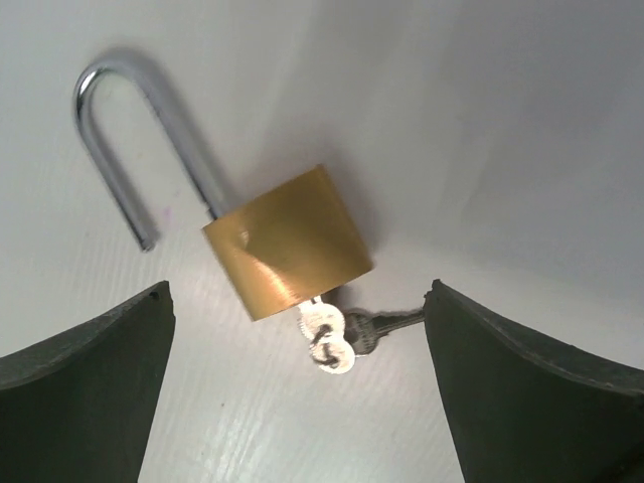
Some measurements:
The brass padlock at x=289, y=242 appears at a camera distance of sixteen centimetres.
Going straight from the brass padlock at x=289, y=242 to the key at x=323, y=327 covers four centimetres.
Measured from the camera, the key at x=323, y=327 is eighteen centimetres away.
The spot at pixel x=73, y=345 sits nine centimetres from the camera.
Measured from the camera, the farther of the spot at pixel x=38, y=92 and the spot at pixel x=489, y=171 is the spot at pixel x=38, y=92.
